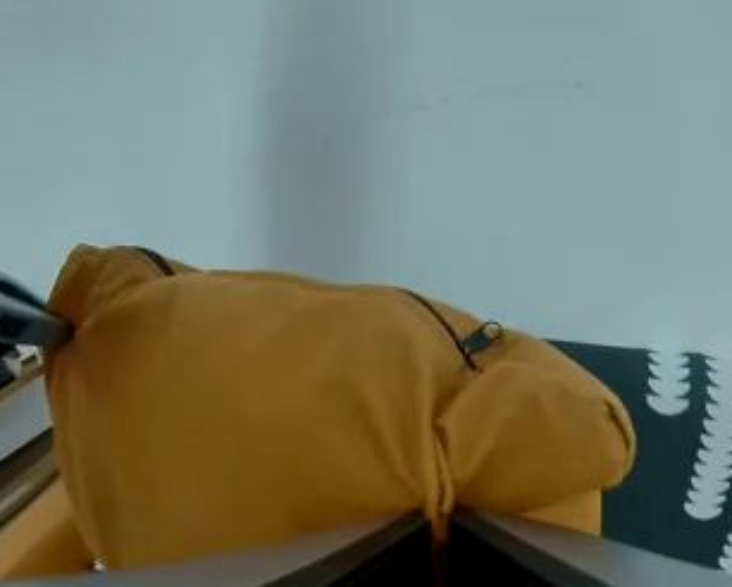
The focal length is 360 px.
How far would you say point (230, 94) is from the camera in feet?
1.936

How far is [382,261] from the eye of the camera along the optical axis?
1.718 ft

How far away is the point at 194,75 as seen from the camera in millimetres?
629

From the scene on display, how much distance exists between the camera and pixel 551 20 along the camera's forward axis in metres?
0.292

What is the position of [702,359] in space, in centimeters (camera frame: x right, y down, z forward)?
(36.3, 6.5, 28.2)

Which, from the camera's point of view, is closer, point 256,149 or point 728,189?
point 728,189

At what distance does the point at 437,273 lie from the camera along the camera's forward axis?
47.7cm

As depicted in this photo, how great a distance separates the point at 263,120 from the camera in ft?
1.859

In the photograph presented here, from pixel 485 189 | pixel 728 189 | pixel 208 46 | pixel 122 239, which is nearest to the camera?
pixel 728 189

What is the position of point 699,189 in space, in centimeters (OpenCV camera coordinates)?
(32.0, -11.5, 25.7)

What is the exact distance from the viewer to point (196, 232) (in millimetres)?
796

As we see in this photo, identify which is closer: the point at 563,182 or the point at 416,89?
the point at 563,182

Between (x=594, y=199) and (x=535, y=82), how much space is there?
5.49 inches

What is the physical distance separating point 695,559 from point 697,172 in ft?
1.483

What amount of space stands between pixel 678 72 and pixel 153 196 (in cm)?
102.3

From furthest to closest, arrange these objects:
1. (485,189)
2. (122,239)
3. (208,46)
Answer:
(122,239)
(208,46)
(485,189)

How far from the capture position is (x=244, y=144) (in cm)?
61.1

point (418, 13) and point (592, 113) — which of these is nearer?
point (592, 113)

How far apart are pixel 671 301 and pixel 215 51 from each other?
2.571 feet

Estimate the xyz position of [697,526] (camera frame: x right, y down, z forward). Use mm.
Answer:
(368, 265, 248)

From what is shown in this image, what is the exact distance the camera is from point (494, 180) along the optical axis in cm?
38.9

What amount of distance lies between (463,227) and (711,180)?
282 millimetres

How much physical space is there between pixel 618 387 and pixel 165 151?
0.945m
